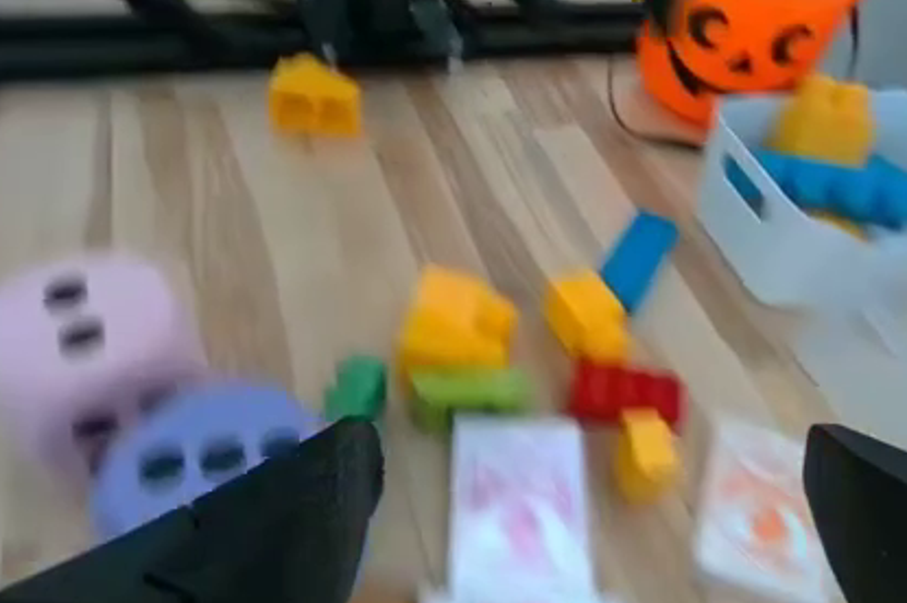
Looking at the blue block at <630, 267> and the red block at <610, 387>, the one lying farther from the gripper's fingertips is the blue block.
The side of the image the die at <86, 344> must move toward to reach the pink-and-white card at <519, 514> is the right.
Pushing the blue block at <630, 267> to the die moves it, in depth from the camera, closer
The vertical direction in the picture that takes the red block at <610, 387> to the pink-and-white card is down.
